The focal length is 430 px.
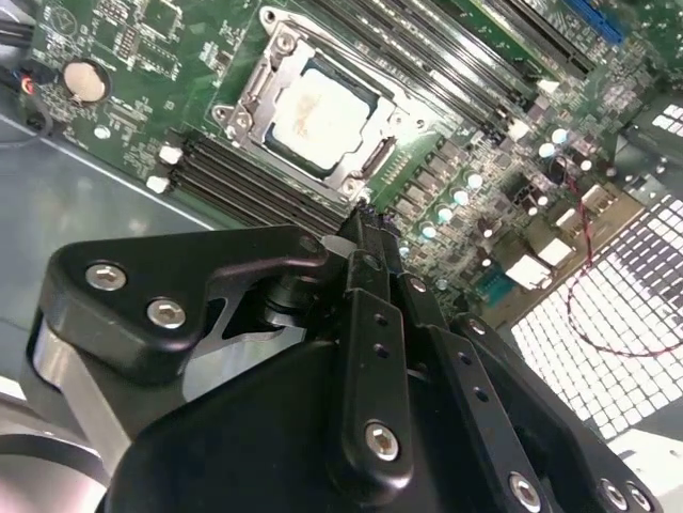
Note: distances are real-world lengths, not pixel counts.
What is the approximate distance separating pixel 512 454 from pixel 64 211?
27.5 centimetres

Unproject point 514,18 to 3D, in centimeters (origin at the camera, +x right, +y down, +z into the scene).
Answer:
(8.3, -11.2, 19.9)

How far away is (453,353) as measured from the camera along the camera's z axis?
0.302 feet

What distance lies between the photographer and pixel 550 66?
209 millimetres

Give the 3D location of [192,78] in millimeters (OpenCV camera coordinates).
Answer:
(-77, -92, 221)

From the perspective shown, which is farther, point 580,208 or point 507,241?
point 507,241

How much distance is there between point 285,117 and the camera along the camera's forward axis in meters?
0.224

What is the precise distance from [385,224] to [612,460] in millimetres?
96

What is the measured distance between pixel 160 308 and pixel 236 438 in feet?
0.081

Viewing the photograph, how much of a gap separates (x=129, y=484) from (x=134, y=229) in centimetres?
22.9

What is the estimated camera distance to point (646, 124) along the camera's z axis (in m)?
0.220

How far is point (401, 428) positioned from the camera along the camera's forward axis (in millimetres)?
66

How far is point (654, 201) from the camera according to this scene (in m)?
0.217

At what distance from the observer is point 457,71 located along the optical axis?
21.6 cm

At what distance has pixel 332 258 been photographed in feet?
0.392

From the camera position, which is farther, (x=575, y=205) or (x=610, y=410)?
(x=575, y=205)

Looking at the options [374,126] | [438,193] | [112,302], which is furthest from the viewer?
[438,193]

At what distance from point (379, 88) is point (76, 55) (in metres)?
0.157

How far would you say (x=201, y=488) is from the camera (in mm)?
52

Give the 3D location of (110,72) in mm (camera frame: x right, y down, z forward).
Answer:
(-120, -96, 220)

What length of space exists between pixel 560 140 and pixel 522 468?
0.676ft

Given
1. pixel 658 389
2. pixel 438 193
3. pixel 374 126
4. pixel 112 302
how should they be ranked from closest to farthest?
1. pixel 112 302
2. pixel 658 389
3. pixel 374 126
4. pixel 438 193

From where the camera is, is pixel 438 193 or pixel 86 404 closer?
pixel 86 404
